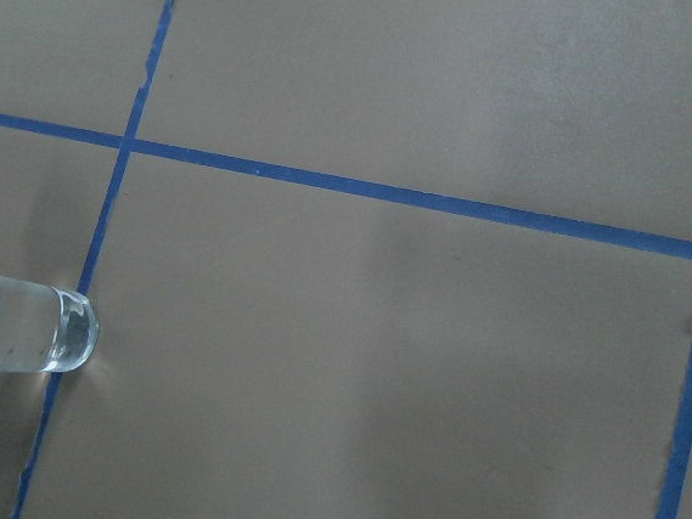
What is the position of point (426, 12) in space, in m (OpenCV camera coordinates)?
(0.054, -0.166, 0.380)

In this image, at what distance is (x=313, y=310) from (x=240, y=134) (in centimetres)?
13.9

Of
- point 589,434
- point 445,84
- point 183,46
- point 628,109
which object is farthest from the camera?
point 183,46

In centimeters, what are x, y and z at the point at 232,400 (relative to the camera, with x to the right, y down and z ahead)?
(-7.5, 9.4, 37.2)

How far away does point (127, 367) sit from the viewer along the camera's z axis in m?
0.397

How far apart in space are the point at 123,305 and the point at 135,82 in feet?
0.567

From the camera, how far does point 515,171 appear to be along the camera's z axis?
1.143ft

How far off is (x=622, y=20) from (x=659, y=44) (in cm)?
2.7

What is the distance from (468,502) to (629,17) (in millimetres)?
307

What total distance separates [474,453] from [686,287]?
0.152 m

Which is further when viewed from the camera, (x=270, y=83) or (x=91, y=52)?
(x=91, y=52)

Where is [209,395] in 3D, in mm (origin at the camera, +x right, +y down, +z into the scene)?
(-92, 92, 377)

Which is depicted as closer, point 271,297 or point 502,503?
point 502,503

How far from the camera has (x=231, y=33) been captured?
16.48 inches

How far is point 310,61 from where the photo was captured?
39.8 cm

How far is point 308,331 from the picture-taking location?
36.7cm

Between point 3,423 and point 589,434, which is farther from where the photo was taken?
point 3,423

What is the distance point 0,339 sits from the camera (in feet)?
1.088

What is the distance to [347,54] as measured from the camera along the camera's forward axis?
1.283ft

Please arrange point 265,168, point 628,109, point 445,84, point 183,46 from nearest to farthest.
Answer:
point 628,109
point 445,84
point 265,168
point 183,46

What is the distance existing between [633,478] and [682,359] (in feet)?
0.232

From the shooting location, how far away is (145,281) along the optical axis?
404 millimetres

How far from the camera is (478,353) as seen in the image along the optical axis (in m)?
0.337
